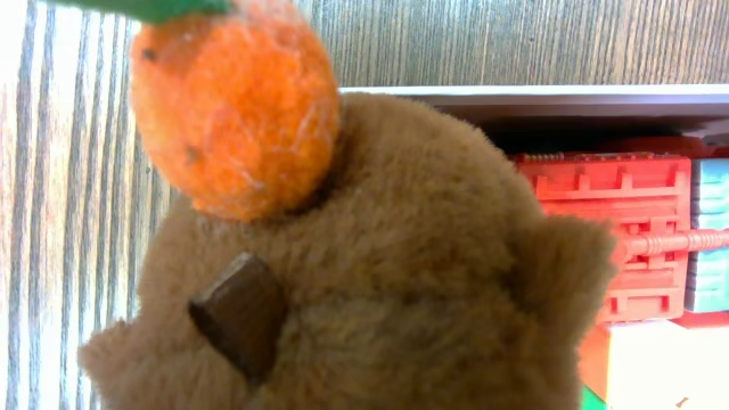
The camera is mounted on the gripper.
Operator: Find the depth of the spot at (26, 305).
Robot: 0.161 meters
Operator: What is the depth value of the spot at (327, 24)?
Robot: 0.154 meters
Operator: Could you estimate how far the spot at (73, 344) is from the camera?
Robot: 0.163 meters
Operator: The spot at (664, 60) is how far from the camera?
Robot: 0.161 meters
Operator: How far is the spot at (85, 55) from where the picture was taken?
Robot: 0.151 meters
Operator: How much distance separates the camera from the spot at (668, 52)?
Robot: 0.160 meters
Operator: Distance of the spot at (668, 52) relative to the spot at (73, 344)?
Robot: 0.293 meters
